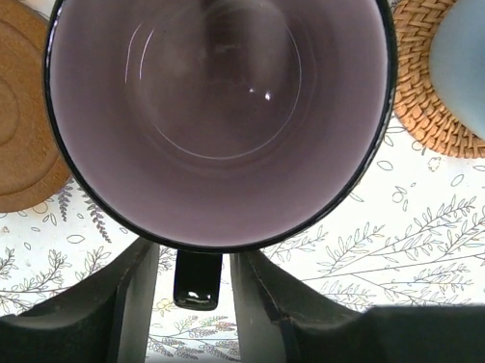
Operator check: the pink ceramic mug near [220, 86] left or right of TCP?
right
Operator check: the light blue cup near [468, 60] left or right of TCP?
right
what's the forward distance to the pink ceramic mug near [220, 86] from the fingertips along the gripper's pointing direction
5.5 cm
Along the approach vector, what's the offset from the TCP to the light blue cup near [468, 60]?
3.7 cm
